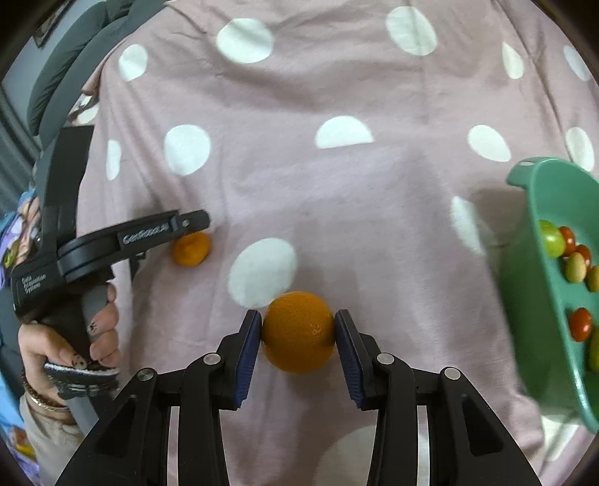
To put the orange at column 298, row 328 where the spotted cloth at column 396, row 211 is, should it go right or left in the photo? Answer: right
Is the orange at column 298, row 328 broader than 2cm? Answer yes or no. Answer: yes
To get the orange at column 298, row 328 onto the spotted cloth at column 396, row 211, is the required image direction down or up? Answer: up
